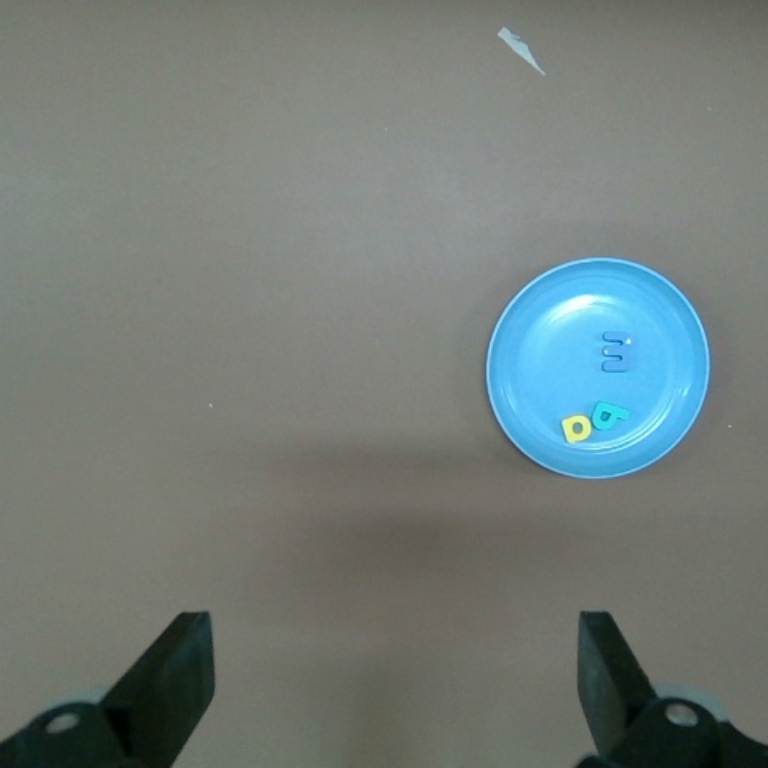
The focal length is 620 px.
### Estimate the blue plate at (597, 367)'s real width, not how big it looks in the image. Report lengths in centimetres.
19.6 centimetres

